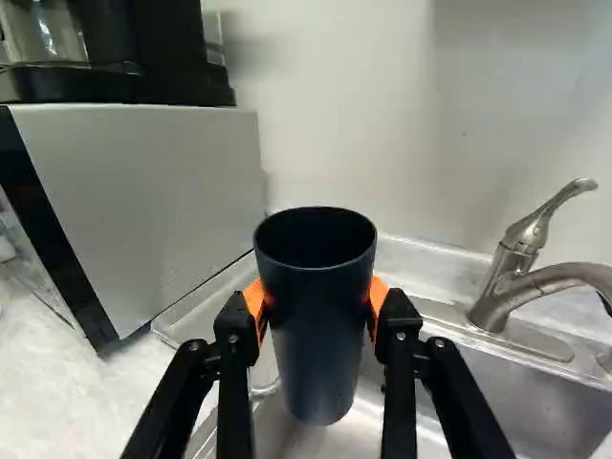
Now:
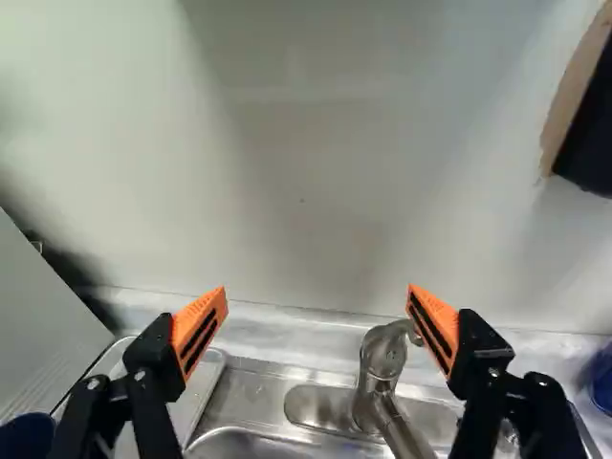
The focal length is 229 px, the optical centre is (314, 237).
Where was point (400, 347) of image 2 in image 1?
[542, 229]
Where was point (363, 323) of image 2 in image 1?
[479, 254]
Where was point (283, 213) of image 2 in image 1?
[444, 142]
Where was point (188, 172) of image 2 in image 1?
[384, 106]
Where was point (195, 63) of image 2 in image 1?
[426, 31]
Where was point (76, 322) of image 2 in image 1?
[255, 210]
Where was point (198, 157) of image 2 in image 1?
[397, 94]
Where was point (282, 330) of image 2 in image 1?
[402, 251]
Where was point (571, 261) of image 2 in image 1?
out of view
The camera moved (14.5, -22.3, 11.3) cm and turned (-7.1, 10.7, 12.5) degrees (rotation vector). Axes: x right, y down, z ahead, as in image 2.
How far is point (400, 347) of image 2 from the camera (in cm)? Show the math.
In image 1: (542, 229)
Lens distortion: small
Without the rotation = (542, 229) rotated by (7.1, -10.7, -12.5) degrees = (465, 165)
Parallax in y = 165 - 347 = -182 px
Pixels from centre = 165 - 237 = -72 px
Depth = (focal length * move down - pixels from centre * move ahead) / parallax = (229 * (-22.3) - (-72) * 11.3) / (-182) = (-5106.7 - (-813.6)) / (-182) = -4293.1 / (-182) = 23.6 cm
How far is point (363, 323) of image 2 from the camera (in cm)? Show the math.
In image 1: (479, 254)
Lens distortion: small
Without the rotation = (479, 254) rotated by (7.1, -10.7, -12.5) degrees = (419, 197)
Parallax in y = 197 - 323 = -126 px
Pixels from centre = 197 - 237 = -40 px
Depth = (focal length * move down - pixels from centre * move ahead) / parallax = (229 * (-22.3) - (-40) * 11.3) / (-126) = (-5106.7 - (-452)) / (-126) = -4654.7 / (-126) = 36.9 cm
